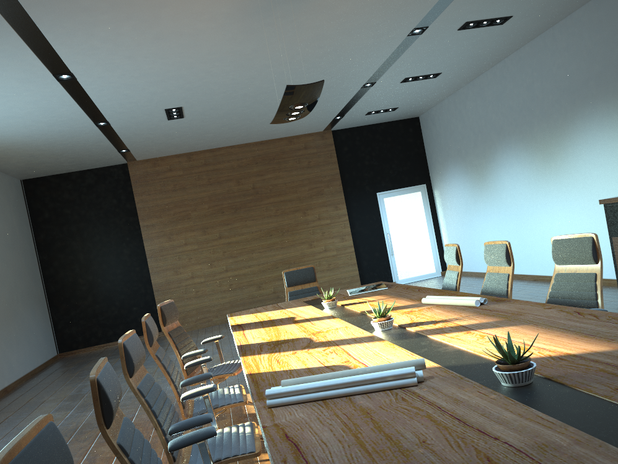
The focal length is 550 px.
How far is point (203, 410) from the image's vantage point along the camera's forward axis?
12.2ft

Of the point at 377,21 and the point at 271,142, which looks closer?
the point at 377,21

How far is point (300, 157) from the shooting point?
12.2 metres

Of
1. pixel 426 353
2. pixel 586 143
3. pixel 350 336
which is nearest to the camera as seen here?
pixel 426 353

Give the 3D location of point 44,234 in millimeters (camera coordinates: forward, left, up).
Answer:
(11230, 5400, -60)

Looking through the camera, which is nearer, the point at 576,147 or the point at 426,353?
the point at 426,353

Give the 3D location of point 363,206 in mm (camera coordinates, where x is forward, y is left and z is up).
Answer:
(12465, -1235, 578)

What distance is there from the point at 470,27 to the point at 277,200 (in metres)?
5.88

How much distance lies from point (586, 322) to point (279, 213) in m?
9.70

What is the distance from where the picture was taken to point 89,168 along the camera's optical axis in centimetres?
1139

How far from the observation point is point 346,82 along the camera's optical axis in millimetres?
8674

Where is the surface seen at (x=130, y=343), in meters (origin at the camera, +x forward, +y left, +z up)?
(2.83, 0.93, -0.58)

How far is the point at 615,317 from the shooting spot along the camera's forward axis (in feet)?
8.34

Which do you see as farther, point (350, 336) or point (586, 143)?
point (586, 143)

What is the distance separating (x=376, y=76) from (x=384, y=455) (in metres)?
7.87

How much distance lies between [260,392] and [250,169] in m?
9.81

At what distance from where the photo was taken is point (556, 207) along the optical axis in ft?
27.7

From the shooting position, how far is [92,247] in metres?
11.4

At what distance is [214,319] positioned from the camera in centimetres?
1166

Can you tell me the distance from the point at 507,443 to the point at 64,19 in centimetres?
499

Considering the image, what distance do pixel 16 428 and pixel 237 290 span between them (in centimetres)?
615

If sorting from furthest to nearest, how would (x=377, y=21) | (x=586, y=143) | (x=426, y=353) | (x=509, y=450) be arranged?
(x=586, y=143) > (x=377, y=21) > (x=426, y=353) > (x=509, y=450)

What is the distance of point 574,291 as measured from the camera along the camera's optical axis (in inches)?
144
